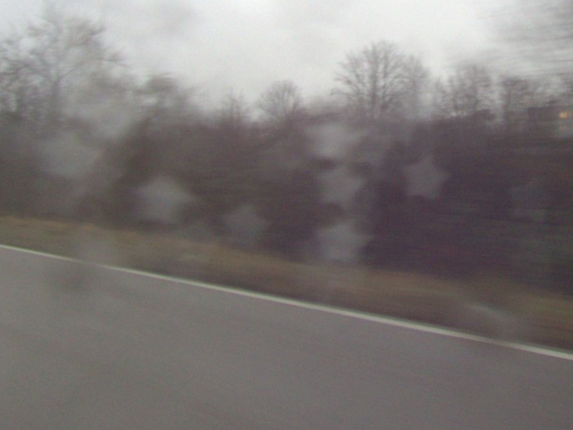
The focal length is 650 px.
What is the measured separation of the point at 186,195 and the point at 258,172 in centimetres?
246

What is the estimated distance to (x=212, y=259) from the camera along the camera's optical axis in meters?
11.4

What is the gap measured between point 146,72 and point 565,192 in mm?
19073

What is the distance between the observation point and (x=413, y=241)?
11.9 meters

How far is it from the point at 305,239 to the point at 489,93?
536cm

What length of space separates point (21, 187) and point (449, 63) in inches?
750

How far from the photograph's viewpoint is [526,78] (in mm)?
13546

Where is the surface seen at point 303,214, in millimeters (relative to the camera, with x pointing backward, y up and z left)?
(-14276, 13, -386)

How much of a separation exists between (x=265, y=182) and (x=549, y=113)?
6.95 meters

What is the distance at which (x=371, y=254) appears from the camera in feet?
42.2

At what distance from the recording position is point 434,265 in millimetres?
12609

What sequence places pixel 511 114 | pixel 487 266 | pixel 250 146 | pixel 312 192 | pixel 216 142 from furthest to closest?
pixel 216 142 → pixel 250 146 → pixel 312 192 → pixel 511 114 → pixel 487 266

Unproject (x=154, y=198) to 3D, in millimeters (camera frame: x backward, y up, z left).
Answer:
(-17761, 443, 3401)

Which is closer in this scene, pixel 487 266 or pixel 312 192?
pixel 487 266

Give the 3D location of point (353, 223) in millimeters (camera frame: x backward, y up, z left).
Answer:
(-15193, -194, -1574)

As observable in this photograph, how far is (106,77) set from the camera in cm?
2627

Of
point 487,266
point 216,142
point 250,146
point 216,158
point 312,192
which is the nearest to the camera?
point 487,266

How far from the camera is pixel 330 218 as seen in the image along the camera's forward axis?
43.2 ft

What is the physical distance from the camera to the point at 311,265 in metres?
11.5

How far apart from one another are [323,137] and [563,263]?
884 cm

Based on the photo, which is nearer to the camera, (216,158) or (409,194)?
(409,194)

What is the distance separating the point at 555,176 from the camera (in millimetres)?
11687

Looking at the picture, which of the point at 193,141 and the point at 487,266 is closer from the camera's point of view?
the point at 487,266
